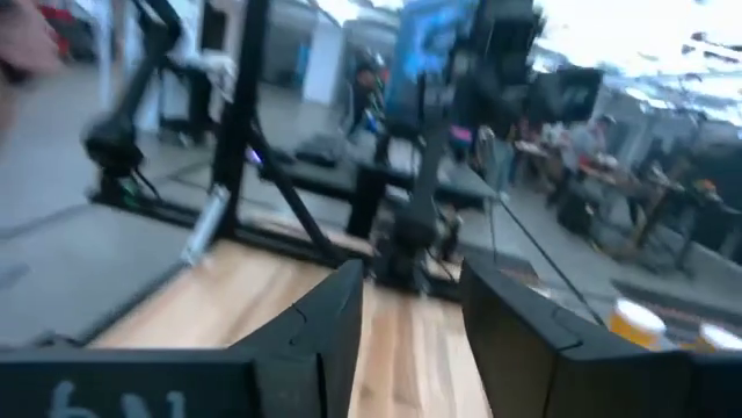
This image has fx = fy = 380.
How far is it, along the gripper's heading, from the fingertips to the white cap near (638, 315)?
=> Roughly 239 millimeters ahead of the tips.
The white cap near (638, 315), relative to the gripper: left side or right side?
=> My answer: right.
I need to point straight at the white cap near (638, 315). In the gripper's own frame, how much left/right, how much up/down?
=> You'd move 270 millimeters right and 190 millimeters down.
